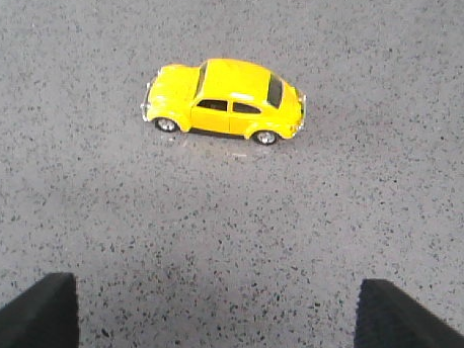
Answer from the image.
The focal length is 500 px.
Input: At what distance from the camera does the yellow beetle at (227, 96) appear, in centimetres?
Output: 32.1 centimetres.
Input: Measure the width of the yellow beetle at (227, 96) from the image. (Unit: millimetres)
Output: 49 millimetres.
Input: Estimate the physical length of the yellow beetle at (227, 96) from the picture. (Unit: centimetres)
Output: 11.0 centimetres.
